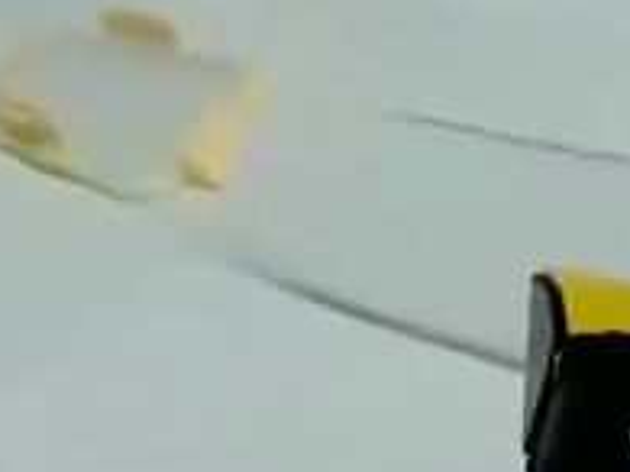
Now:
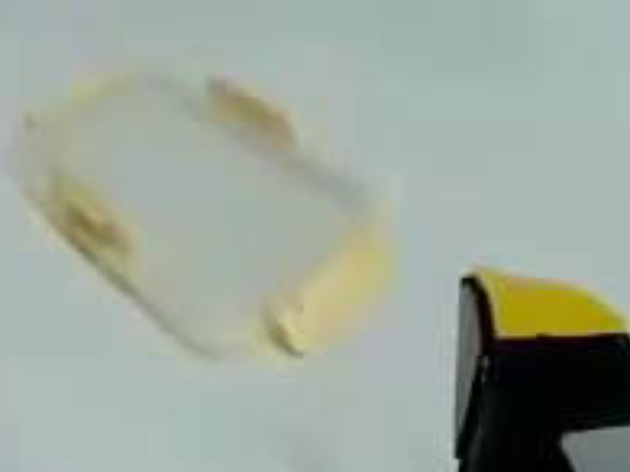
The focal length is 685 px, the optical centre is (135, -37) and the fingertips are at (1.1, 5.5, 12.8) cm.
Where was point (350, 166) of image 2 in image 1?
[234, 53]
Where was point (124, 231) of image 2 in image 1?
[49, 122]
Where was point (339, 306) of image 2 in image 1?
[240, 141]
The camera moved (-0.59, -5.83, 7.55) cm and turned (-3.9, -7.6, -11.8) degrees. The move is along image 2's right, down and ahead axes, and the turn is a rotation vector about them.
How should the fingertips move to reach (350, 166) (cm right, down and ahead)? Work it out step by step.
Match in image 1: (234, 53)
Lens distortion: too large to triangulate
Estimated depth ≈ 31.3 cm
Right of the camera ≈ 10.5 cm
Down from the camera ≈ 9.9 cm
From the fingertips = (right, down, depth) - fingertips = (10.5, 9.9, 31.3) - (1.1, 5.5, 12.8) = (9.4, 4.4, 18.5) cm
Between the fingers? no
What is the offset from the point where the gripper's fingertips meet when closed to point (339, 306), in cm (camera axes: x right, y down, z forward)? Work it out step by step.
Match in image 1: (240, 141)
Lens distortion: too large to triangulate
Estimated depth ≈ 23.6 cm
Right of the camera ≈ 8.0 cm
Down from the camera ≈ 13.5 cm
From the fingertips = (right, down, depth) - fingertips = (8.0, 13.5, 23.6) - (1.1, 5.5, 12.8) = (6.9, 8.0, 10.8) cm
Between the fingers? no
